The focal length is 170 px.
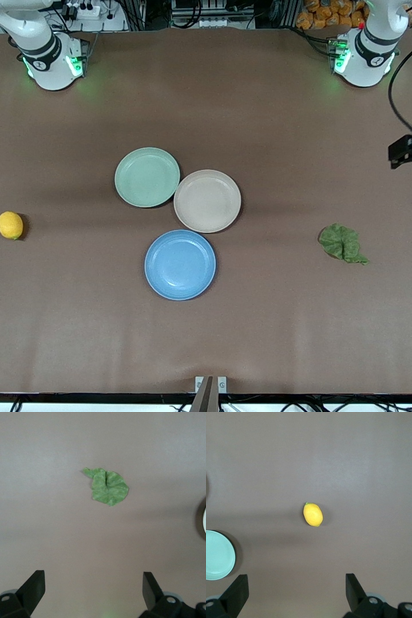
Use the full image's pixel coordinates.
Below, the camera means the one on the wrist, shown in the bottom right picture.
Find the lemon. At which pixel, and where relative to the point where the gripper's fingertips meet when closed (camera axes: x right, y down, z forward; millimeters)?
[313,515], offset (26, -60, 388)

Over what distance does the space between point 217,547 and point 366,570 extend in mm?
580

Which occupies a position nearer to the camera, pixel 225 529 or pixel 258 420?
pixel 258 420

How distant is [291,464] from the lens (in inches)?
22.89

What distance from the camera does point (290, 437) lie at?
0.57 meters

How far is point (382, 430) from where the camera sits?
54.9 cm

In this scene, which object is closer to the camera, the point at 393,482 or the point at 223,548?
the point at 393,482

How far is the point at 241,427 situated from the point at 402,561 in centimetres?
75.3

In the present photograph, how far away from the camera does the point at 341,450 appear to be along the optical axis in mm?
565

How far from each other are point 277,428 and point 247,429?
0.355 ft

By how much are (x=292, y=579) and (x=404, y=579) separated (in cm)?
42.6

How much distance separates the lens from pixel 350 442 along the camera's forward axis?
1.837 ft

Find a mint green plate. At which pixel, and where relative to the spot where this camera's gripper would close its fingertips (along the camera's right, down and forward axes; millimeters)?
(209,555), offset (-380, 97, 480)

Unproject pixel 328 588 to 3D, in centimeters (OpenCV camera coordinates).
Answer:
(7.6, 29.0, 64.8)

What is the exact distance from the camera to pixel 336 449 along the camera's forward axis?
0.57 m

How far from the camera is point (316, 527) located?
61.2cm

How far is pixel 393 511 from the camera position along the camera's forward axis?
589 mm

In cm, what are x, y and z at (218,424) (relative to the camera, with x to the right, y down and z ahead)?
(-31.4, -31.4, 57.1)

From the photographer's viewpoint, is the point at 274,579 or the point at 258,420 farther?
the point at 274,579
